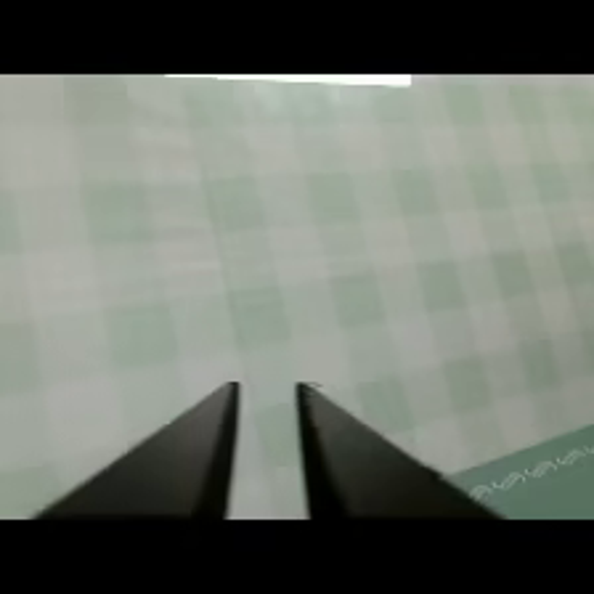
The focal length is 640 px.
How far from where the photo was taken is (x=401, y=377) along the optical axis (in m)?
0.447

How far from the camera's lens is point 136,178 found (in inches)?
15.52

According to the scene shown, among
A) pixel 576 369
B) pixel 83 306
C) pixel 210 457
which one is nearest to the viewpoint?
pixel 210 457

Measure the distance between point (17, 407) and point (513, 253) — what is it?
393mm

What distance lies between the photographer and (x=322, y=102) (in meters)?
0.475

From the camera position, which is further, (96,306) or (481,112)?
(481,112)

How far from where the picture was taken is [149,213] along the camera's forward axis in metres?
0.393

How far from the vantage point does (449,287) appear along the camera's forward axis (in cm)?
48.5

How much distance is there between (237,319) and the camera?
40.1cm

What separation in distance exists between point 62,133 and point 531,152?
1.314 feet

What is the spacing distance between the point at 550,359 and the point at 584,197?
168 millimetres

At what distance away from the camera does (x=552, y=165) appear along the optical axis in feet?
1.880

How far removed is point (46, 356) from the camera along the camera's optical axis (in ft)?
1.138

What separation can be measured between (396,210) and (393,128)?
0.070m

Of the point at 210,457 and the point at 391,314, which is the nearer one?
the point at 210,457

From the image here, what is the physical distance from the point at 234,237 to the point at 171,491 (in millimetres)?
355

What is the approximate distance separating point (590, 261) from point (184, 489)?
0.576 metres

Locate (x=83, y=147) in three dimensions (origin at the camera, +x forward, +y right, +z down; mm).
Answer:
(384, -117, -97)

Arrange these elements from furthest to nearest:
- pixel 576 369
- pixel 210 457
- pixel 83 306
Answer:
pixel 576 369 > pixel 83 306 > pixel 210 457

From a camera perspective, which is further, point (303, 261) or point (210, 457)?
point (303, 261)

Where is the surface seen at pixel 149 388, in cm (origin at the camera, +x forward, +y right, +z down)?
(36.8, -7.3, 4.7)

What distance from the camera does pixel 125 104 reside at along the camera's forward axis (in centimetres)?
40.4

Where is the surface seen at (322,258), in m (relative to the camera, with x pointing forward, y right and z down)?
(0.440, 0.031, -0.034)
